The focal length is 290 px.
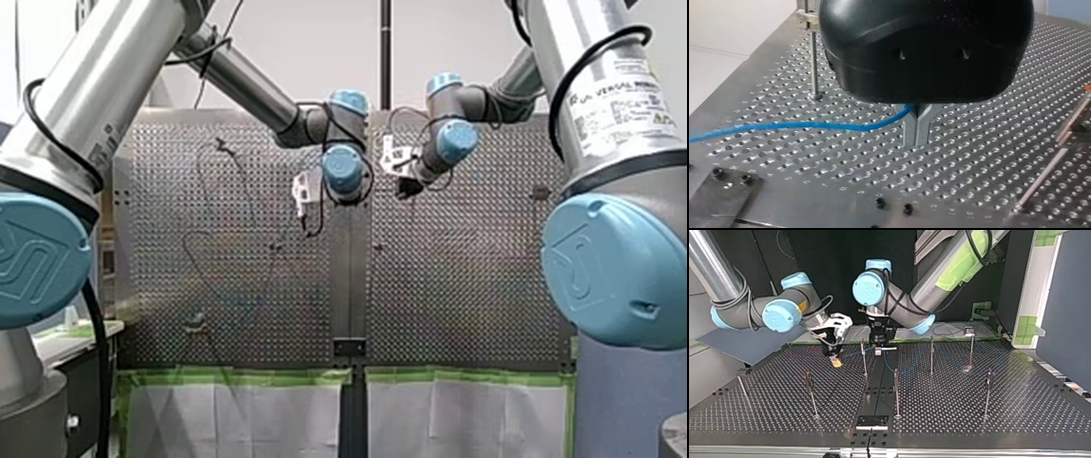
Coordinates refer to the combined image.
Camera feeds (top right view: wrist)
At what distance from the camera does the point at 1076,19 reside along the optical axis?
996 millimetres

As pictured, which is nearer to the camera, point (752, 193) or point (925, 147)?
point (752, 193)

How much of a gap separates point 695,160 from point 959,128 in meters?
0.33

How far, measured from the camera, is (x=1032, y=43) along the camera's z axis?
64.9 centimetres

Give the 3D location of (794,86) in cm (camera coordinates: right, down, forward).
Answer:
(-14.4, -4.9, 42.5)

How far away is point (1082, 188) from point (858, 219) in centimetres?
27.9

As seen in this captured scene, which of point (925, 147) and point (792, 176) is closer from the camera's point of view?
point (792, 176)

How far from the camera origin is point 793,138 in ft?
1.16

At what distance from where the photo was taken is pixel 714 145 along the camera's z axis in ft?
1.08

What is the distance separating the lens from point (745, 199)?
11.25 inches

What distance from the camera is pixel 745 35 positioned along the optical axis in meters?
1.51

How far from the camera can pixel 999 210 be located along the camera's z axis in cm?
32.0

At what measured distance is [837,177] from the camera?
12.68 inches

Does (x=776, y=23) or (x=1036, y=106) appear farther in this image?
(x=776, y=23)

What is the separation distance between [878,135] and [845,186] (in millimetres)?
89

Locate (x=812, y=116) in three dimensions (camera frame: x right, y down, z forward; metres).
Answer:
(-0.107, -0.005, 0.387)

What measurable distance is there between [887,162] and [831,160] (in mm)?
66
